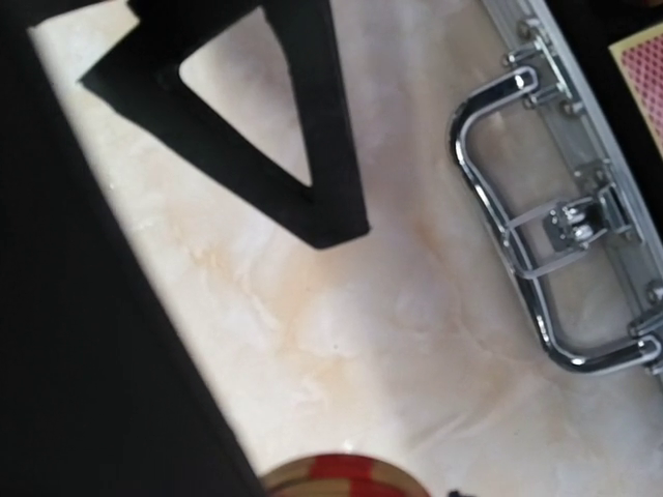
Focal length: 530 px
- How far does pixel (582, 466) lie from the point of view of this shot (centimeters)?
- about 18.0 centimeters
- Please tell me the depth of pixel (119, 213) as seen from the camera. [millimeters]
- about 176 millimeters
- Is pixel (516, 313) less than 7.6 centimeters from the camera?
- no
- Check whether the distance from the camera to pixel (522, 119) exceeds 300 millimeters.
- no
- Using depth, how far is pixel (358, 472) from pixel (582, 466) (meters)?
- about 0.143 meters
